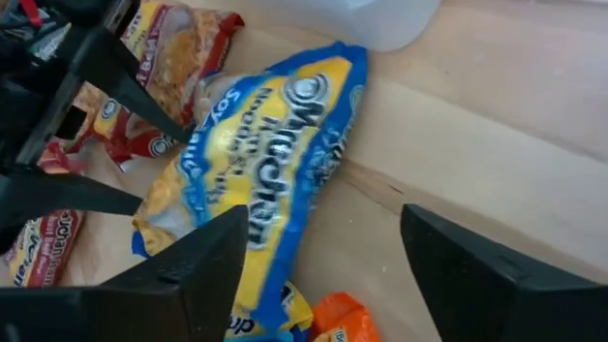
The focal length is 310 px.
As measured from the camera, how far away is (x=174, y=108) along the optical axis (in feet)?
0.740

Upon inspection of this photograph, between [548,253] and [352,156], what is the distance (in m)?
0.086

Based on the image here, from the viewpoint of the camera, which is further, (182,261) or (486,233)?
(486,233)

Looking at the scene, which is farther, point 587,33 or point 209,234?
point 587,33

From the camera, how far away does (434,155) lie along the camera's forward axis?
0.137 metres

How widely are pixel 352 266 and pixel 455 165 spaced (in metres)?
0.063

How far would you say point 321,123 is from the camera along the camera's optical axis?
14.4 centimetres

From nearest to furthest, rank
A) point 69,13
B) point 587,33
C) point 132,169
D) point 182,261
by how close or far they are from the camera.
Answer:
point 182,261, point 587,33, point 69,13, point 132,169

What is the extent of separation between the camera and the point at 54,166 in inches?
11.36

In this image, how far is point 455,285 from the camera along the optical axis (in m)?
0.076

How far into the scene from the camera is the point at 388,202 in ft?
0.467

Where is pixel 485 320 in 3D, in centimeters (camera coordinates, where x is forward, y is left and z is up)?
(6.6, -3.8, -3.2)

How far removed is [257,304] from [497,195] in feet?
0.342

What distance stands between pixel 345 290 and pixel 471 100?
0.100 meters

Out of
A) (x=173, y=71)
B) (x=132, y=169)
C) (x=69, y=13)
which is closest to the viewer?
(x=69, y=13)

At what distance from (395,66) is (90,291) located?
156 mm

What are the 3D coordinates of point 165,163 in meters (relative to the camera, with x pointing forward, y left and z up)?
(0.246, 0.109, 0.006)

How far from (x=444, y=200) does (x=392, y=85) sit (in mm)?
62

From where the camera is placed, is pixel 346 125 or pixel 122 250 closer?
pixel 346 125

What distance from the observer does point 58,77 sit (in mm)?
162

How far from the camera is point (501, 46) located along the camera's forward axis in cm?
13.3

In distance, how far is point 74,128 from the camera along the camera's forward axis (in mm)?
231

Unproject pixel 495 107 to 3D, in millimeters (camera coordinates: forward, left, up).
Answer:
(128, -79, 26)
